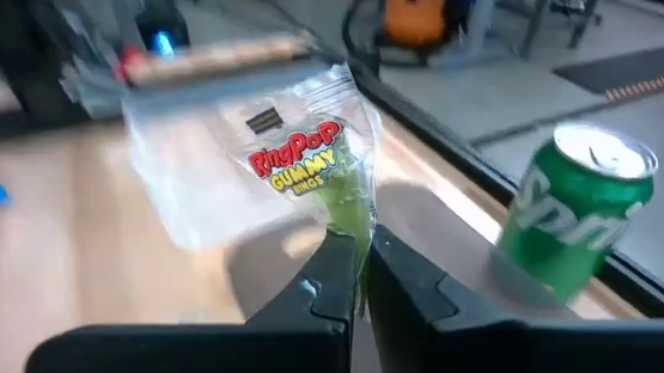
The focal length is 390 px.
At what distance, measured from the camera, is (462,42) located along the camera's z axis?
288.5 cm

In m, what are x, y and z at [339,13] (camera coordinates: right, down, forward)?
(0.063, -1.519, 3.385)

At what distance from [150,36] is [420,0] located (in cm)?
179.4

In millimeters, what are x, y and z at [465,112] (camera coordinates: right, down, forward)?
(764, -421, 2218)

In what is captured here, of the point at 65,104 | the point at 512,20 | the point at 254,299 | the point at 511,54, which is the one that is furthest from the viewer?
the point at 512,20

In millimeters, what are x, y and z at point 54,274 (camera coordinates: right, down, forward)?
(-208, 66, 289)

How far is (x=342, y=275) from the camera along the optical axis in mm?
74

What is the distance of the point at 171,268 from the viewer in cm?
29.8

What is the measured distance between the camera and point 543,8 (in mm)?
2717

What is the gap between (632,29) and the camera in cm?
347.7

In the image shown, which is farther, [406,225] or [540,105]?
[540,105]

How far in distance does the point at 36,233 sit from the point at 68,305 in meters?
0.090

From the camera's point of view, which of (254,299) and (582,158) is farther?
(254,299)

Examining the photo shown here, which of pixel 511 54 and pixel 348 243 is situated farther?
pixel 511 54

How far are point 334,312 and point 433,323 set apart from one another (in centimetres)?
1.5

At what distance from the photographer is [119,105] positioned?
44.9 cm

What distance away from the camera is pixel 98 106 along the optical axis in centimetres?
43.9

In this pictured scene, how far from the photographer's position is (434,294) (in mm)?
68

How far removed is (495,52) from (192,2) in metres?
2.681

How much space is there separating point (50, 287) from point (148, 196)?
0.353ft

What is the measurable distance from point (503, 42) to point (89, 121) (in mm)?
3180

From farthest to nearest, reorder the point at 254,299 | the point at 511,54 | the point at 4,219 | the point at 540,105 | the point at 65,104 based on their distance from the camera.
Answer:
the point at 511,54
the point at 540,105
the point at 65,104
the point at 4,219
the point at 254,299

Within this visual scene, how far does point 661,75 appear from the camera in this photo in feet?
8.878
